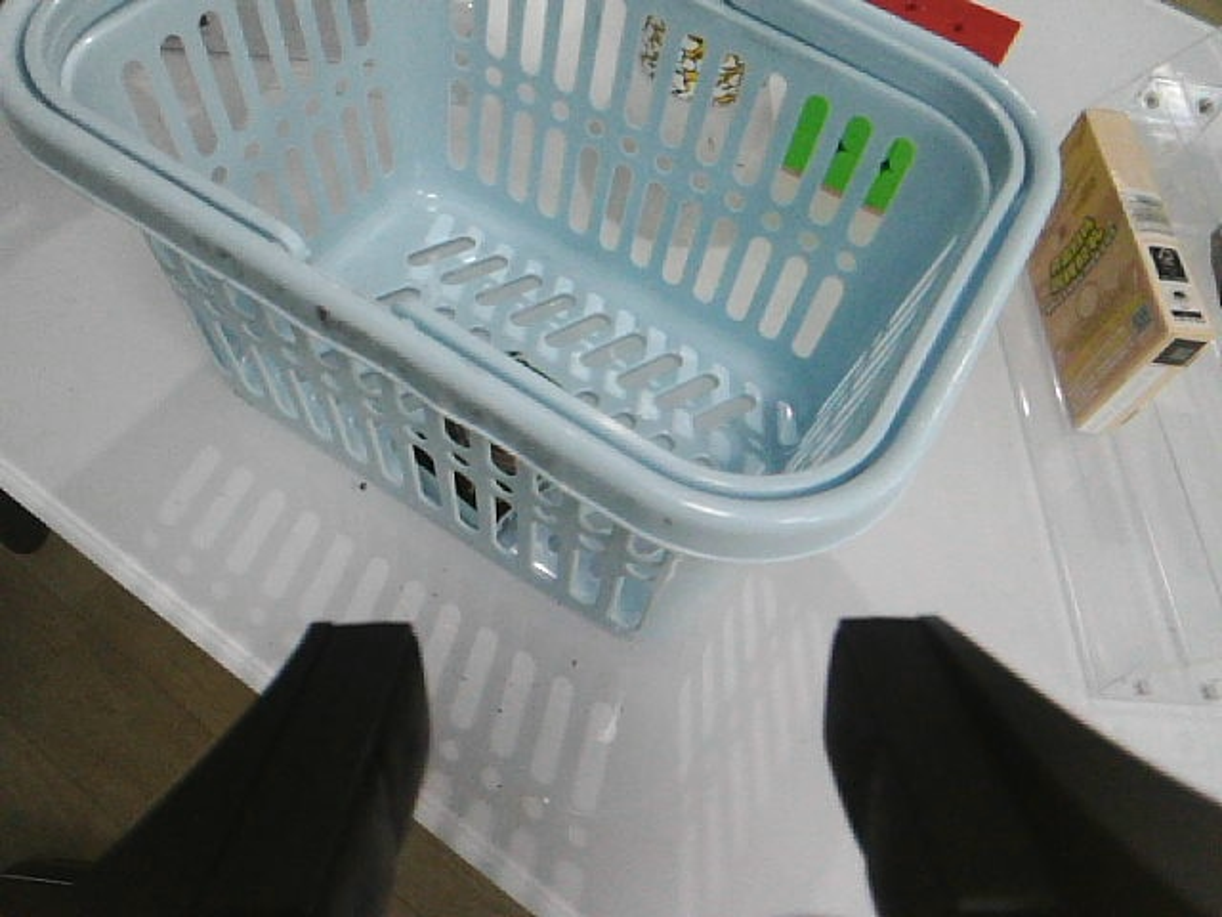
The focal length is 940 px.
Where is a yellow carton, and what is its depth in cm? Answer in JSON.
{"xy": [1117, 270], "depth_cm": 46.2}
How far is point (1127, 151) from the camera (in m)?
0.487
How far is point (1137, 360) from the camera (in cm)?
44.4
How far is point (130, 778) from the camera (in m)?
1.070
